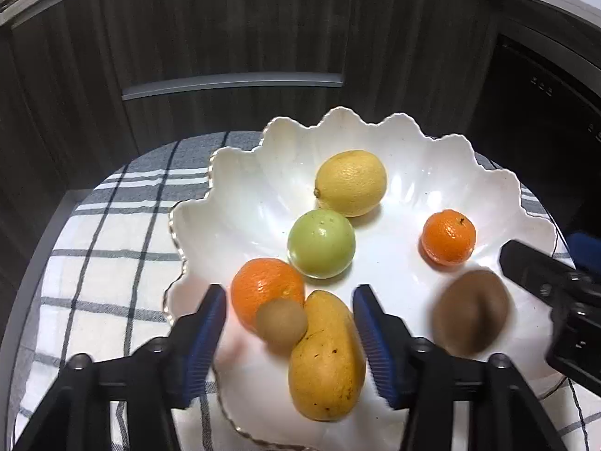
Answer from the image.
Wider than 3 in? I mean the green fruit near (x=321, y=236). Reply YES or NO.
NO
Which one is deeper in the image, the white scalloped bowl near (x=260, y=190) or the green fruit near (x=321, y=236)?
The white scalloped bowl
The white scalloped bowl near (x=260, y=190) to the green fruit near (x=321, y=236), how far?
0.071 m
